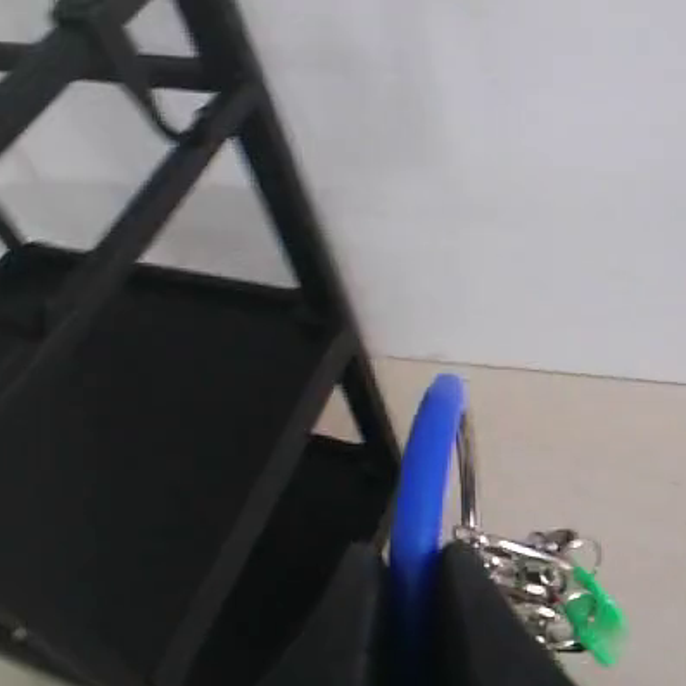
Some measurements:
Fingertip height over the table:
38.1 centimeters.
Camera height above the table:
49.3 centimeters.
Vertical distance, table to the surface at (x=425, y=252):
11.9 centimeters.
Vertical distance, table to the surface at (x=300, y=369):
17.7 centimeters.
